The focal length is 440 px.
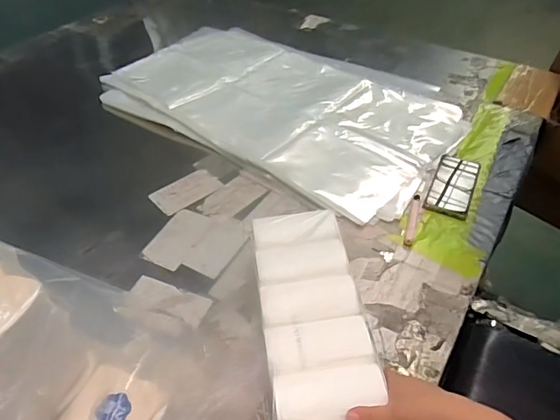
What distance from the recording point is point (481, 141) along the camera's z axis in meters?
0.940

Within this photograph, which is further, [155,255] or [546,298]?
[546,298]

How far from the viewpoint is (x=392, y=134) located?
3.151 ft

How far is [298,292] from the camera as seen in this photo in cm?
57.4

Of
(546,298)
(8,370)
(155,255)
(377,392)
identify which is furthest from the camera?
(546,298)

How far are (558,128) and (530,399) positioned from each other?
2.200 ft

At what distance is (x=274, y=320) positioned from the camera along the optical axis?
0.551 meters

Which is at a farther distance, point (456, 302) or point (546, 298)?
point (546, 298)

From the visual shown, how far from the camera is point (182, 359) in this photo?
24.03 inches

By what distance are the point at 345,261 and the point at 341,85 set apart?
60.3 centimetres

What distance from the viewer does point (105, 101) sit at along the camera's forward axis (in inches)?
41.37

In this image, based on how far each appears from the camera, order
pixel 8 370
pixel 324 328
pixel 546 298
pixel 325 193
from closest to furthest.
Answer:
pixel 8 370, pixel 324 328, pixel 325 193, pixel 546 298

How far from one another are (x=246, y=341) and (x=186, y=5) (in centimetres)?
127.3

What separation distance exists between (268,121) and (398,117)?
29.6 centimetres

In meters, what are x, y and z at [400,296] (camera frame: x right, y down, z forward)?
(0.183, 0.131, 0.673)

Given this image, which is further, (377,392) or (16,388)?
(377,392)

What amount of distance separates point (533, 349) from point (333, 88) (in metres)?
0.705

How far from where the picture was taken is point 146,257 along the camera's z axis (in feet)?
2.408

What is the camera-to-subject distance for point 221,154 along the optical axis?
35.87 inches

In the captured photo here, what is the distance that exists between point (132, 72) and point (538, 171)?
1.048 m

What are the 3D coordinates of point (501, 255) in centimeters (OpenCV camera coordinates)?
(85.3, 17.4, 171.1)

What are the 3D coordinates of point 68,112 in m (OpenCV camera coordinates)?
(-0.493, -0.227, 1.035)

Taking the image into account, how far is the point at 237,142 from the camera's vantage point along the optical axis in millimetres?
924
